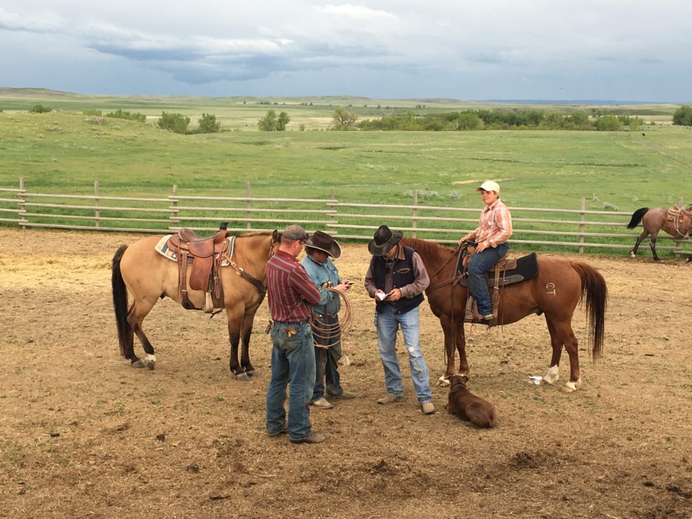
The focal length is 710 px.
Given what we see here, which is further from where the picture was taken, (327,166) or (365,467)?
(327,166)

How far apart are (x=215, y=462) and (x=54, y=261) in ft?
35.6

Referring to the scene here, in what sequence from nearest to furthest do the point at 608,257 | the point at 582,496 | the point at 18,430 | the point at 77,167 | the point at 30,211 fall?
the point at 582,496 < the point at 18,430 < the point at 608,257 < the point at 30,211 < the point at 77,167

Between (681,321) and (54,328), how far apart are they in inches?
377

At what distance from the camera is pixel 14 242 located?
1800 centimetres

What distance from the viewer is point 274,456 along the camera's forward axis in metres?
6.24

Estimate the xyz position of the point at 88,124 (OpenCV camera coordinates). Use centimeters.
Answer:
(-1776, -929, 4869)

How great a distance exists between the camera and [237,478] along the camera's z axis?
19.0 feet

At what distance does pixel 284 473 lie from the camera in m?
5.90

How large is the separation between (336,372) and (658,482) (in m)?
3.36

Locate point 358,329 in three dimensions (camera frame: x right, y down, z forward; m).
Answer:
(0.19, 1.05, 10.65)

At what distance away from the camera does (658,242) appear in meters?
18.7

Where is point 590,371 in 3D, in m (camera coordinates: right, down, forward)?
(3.00, 1.37, 8.69)

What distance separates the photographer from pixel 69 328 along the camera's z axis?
1034 centimetres

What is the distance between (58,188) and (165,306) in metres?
18.1

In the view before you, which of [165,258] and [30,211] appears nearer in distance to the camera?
[165,258]

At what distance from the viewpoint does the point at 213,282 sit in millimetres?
8336

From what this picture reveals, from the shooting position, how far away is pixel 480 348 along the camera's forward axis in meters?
9.71

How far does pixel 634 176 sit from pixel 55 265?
108 ft

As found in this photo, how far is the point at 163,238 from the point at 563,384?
16.9 ft

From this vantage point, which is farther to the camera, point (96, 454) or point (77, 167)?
point (77, 167)

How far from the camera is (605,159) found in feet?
158

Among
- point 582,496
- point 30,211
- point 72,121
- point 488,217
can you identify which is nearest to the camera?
point 582,496
